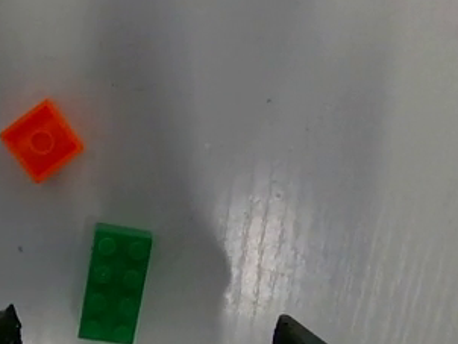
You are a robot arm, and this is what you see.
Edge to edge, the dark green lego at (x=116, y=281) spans 16 mm.
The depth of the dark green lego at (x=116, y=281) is 164 mm.
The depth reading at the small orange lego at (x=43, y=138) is 155 mm.
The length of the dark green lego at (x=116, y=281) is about 33 mm.
